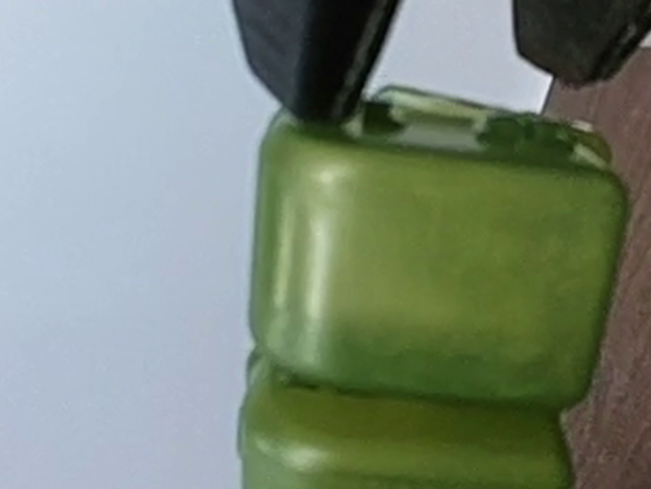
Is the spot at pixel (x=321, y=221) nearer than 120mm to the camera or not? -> Yes.
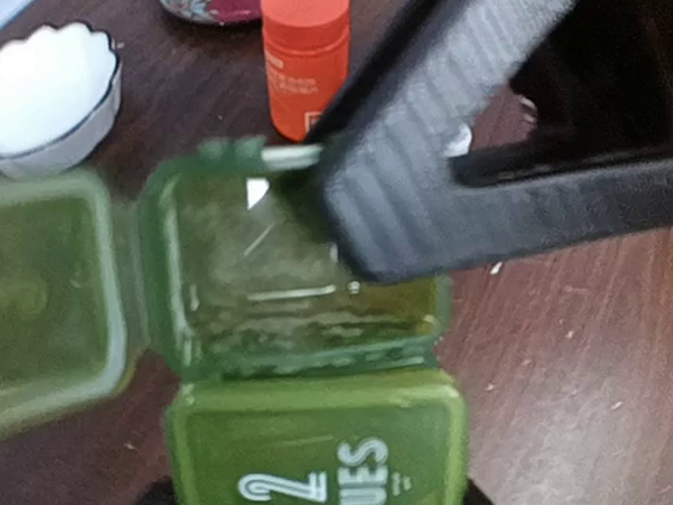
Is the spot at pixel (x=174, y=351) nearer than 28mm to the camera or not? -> No.
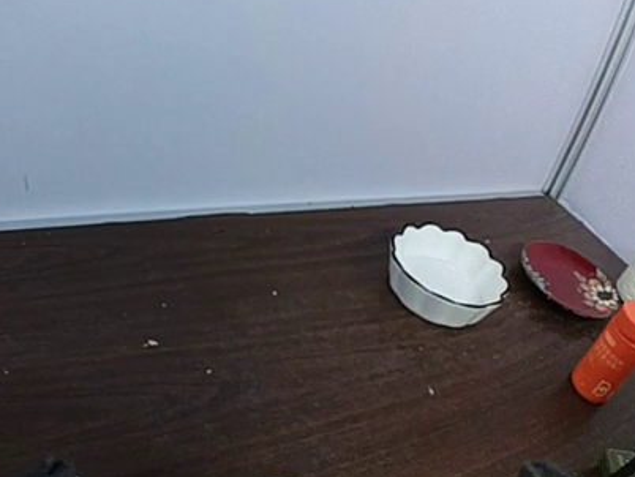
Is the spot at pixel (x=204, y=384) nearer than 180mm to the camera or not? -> No.
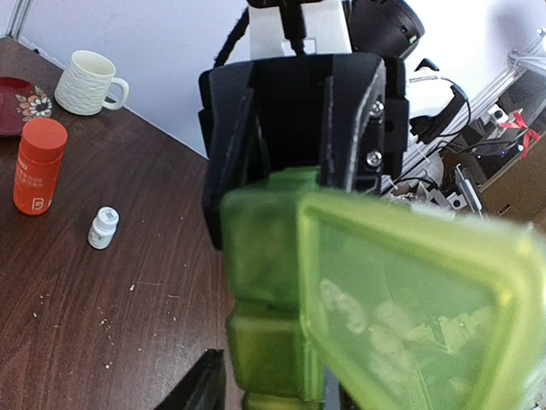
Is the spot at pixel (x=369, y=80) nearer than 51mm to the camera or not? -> No.
